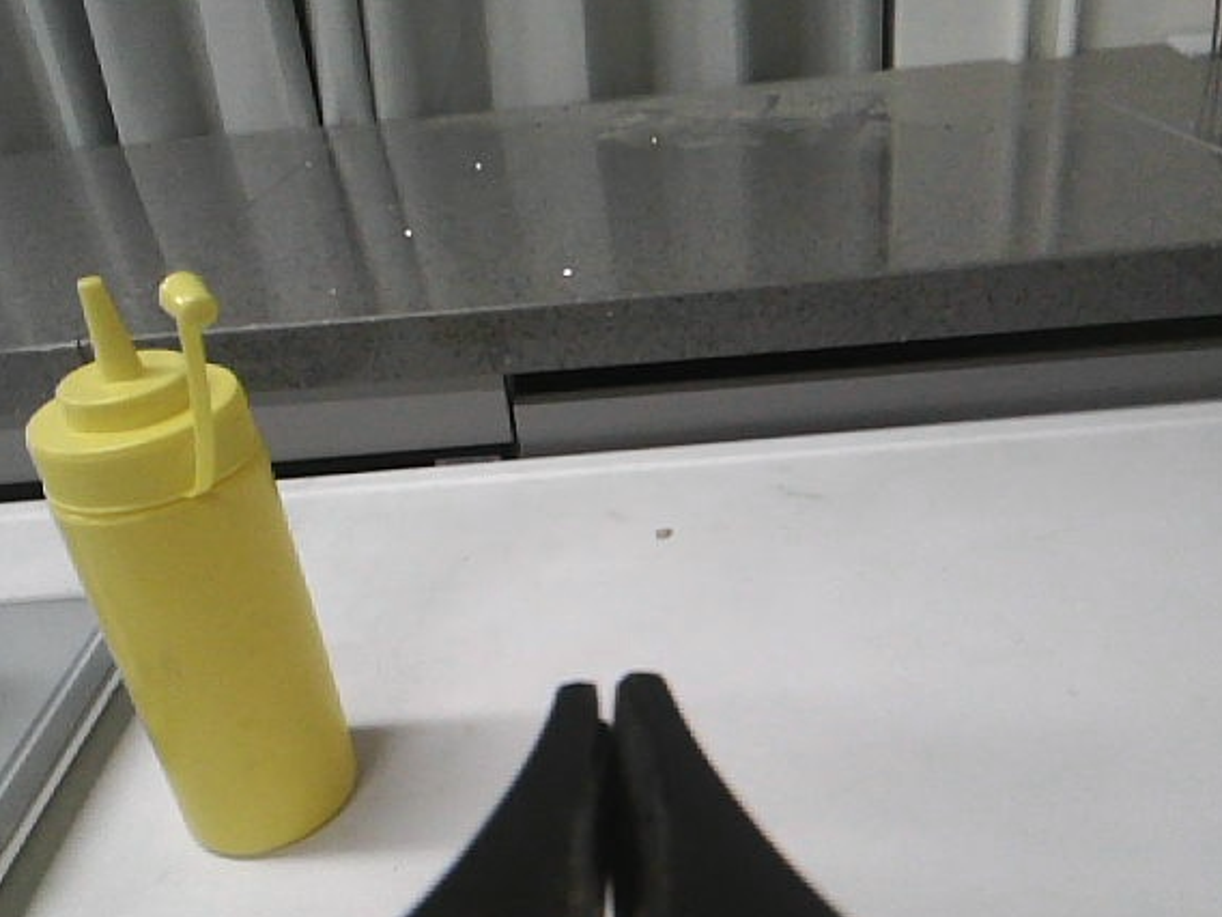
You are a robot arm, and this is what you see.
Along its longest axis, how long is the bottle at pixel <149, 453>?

7.8 inches.

